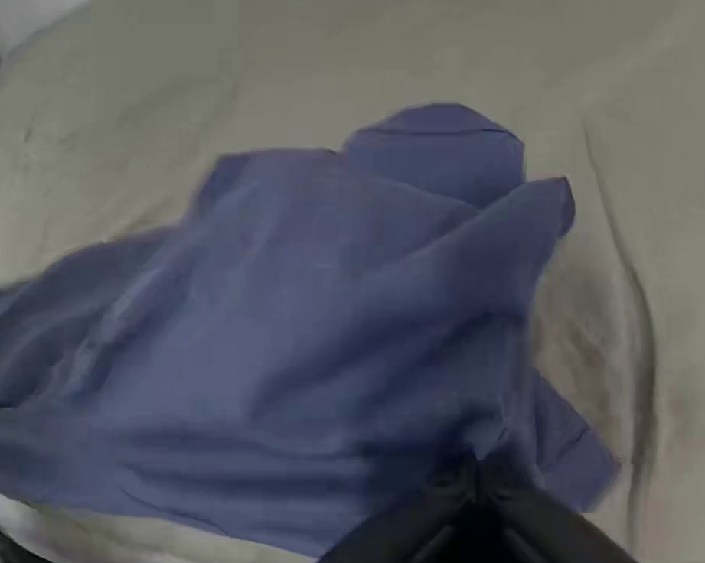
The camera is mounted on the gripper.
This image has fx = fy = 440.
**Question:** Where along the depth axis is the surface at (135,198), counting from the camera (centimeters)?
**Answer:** Approx. 28.7 cm

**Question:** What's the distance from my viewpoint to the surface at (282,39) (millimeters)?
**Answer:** Approx. 327 mm

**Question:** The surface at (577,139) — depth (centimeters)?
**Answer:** Approx. 19.1 cm

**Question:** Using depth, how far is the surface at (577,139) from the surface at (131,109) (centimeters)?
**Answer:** Approx. 37.4 cm

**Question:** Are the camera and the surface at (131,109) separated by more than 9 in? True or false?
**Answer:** True

